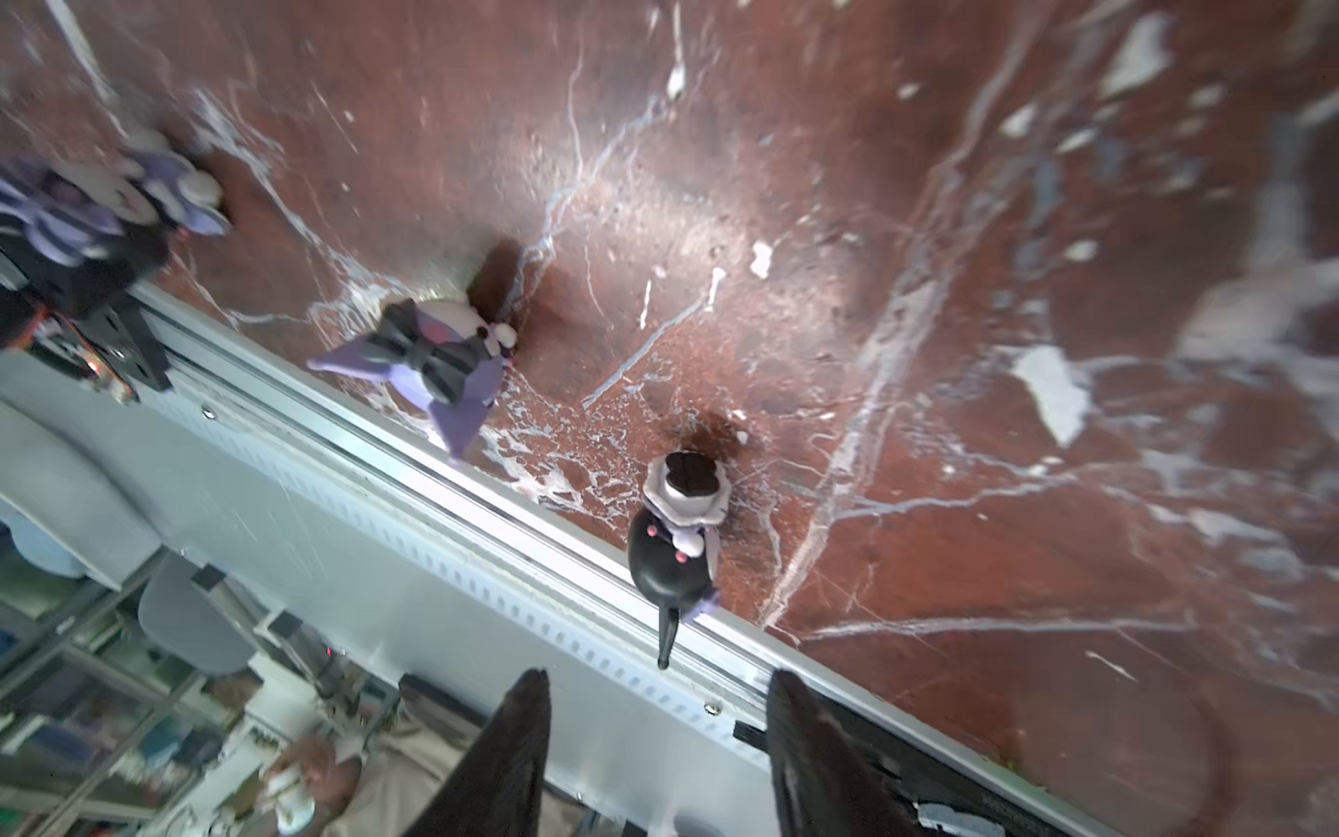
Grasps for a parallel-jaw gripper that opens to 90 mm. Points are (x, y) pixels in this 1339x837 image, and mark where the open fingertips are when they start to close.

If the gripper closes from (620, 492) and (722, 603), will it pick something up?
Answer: Yes

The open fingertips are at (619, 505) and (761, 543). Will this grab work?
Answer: Yes

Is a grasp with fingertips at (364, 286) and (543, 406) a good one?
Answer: Yes

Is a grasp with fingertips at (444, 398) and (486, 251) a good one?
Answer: Yes

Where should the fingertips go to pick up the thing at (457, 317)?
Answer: [[360, 288], [548, 385]]

